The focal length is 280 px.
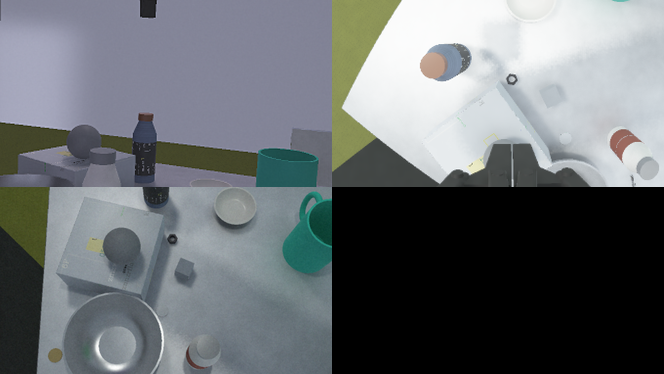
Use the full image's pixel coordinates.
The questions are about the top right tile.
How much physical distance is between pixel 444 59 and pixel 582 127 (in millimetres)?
261

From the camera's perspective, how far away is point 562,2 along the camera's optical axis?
1.346ft

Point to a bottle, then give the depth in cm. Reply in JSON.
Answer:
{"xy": [449, 61], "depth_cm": 32.6}

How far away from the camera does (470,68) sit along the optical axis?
0.439 m

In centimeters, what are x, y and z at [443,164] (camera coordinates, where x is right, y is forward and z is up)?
(-8.3, 40.0, -10.5)

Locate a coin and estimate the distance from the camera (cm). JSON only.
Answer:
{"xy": [566, 138], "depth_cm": 44.9}

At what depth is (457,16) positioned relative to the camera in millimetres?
425

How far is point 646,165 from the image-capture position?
319mm

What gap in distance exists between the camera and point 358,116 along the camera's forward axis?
0.468 metres

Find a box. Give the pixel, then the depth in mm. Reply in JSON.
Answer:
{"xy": [481, 130], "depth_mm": 386}

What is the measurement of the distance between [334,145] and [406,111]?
1.322m

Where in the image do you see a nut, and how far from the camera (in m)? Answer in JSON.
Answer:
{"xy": [509, 82], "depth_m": 0.431}

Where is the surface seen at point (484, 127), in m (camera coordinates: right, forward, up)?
(-0.018, 0.385, -0.046)

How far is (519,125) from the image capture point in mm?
382

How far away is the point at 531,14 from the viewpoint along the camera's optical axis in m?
0.411

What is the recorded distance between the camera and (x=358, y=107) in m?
0.465
